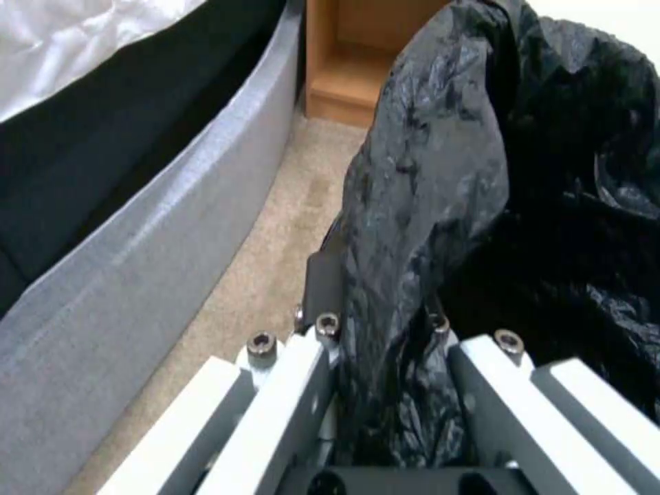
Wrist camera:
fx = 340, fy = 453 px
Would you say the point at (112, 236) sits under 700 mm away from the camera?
Yes
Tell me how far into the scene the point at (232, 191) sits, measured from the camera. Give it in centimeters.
57 cm
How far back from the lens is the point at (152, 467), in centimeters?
7 cm
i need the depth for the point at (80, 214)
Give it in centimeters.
36 cm
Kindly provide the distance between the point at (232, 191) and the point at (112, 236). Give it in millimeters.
209 mm
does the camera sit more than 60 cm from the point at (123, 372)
No
